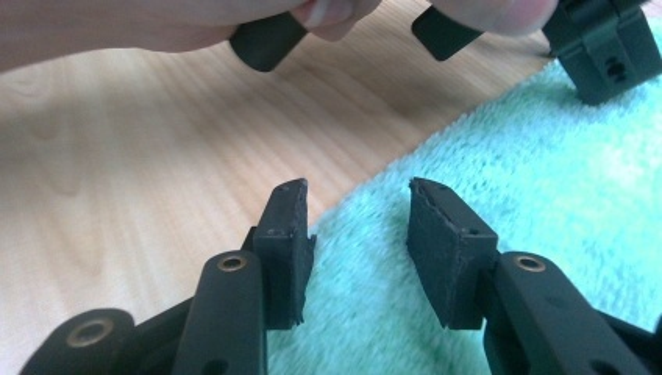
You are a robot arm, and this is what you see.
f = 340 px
Prompt: Work out which of pixel (x=603, y=355) and pixel (x=428, y=69) is closer to the camera.
Response: Pixel (x=603, y=355).

Prompt: Looking at this photo, what's the depth of pixel (x=592, y=57)? Give it in centimeters.
Response: Around 10.7 cm.

Prompt: So how much further back is pixel (x=178, y=194) than pixel (x=606, y=300), then? Give it in centimeters.
Response: Around 4.6 cm.

Prompt: Find the depth of pixel (x=366, y=96). Give it in centimeters.
Response: Around 15.0 cm.

Prompt: Depth of pixel (x=52, y=242) from the viewer? Give it in centimeters.
Response: Around 12.3 cm.

Prompt: Please estimate how far pixel (x=178, y=194) lies from pixel (x=366, y=96). Give it in centimeters.
Response: Around 8.8 cm.

